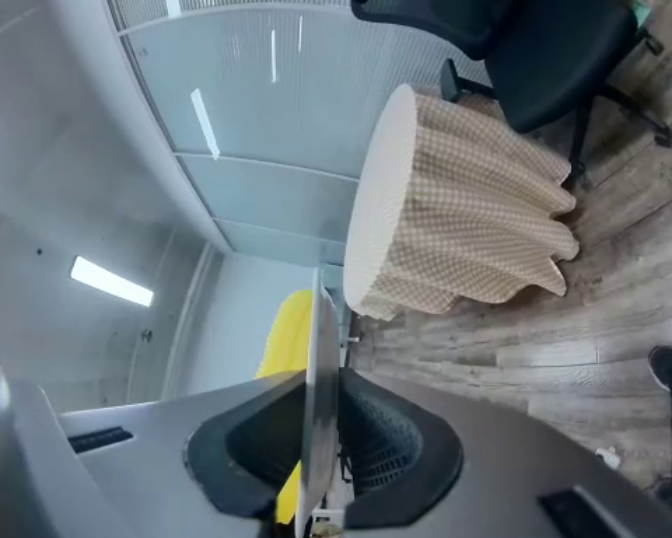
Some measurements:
In this photo, of the spot at pixel (237, 380) and the spot at pixel (326, 136), the one closer to the camera is the spot at pixel (326, 136).
A string stretched from the spot at pixel (403, 257) to the spot at pixel (188, 252) would measure 3.6 metres.
The depth of the spot at pixel (188, 252) is 3.0 metres.
The estimated depth of the spot at pixel (403, 257) from the camera is 0.6 metres.
The distance between the lens and the spot at pixel (154, 243) is 2.6 metres.
From the look of it, the spot at pixel (217, 241) is 3.1 metres from the camera.
The camera sees the spot at pixel (359, 247) at a depth of 1.0 metres.
